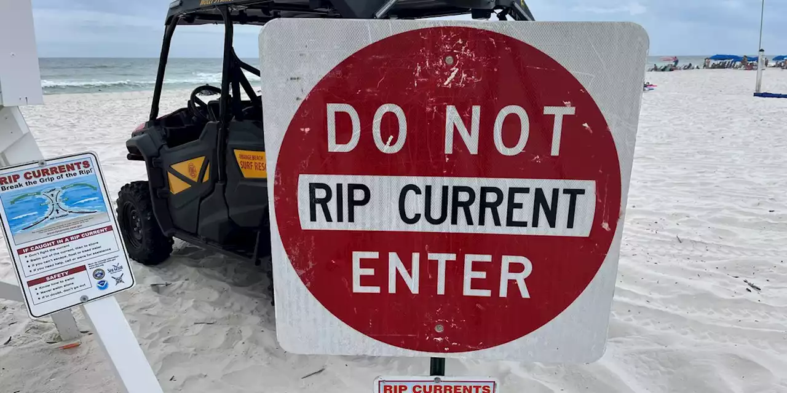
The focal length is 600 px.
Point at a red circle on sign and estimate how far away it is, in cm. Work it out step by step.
Pixel: (423, 154)
Edge pixels: (387, 342), (505, 36)
Size in pixels = sqrt((505 - 387)^2 + (342 - 36)^2) = 328 px
Real size ≈ 84.8 cm
Distance = focal length * real size / size in pixels = 600 * 84.8 / 328 = 155.1 cm
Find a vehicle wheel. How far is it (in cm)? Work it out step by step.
Pixel: (141, 226)
Edge pixels: (126, 184), (154, 264)
Size in pixels = sqrt((154 - 126)^2 + (264 - 184)^2) = 85 px
Real size ≈ 57.8 cm
Distance = focal length * real size / size in pixels = 600 * 57.8 / 85 = 408.0 cm
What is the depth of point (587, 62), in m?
1.501
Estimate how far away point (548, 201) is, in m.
1.544
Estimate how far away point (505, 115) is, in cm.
151.4
